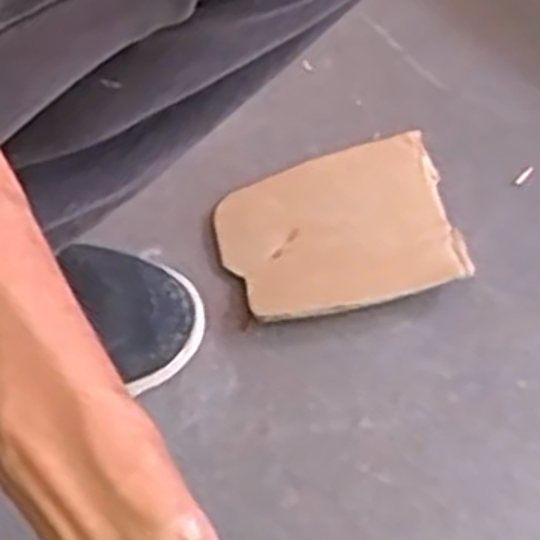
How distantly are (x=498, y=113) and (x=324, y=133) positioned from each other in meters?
0.115

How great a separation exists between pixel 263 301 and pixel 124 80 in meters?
0.225

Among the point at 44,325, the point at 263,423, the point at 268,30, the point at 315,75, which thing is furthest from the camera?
the point at 315,75

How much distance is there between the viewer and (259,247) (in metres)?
0.604

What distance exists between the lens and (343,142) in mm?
643

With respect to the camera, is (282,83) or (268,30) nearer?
(268,30)

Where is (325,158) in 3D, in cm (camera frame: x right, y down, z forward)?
(3.6, -7.1, 63.2)

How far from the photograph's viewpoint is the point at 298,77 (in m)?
0.674

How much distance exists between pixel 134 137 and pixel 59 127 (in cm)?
3.6

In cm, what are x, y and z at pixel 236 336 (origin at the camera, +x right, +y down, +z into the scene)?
(-1.9, 3.8, 58.9)

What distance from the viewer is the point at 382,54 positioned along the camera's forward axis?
680 millimetres

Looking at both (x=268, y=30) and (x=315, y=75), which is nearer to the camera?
(x=268, y=30)

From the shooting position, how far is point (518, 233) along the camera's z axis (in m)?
0.594

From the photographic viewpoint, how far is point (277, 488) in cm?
53.9

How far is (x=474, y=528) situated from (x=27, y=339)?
0.983 ft

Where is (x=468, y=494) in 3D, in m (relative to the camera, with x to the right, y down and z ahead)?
(0.103, 0.116, 0.517)

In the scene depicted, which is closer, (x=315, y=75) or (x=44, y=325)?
(x=44, y=325)

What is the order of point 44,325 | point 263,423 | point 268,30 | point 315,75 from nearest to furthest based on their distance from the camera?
point 44,325 < point 268,30 < point 263,423 < point 315,75

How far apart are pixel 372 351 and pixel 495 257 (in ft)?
0.308

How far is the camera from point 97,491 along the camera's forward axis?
0.298 metres

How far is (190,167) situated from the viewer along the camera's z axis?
0.643 metres

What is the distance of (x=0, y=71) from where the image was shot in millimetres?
348

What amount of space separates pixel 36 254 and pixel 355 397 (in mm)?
290
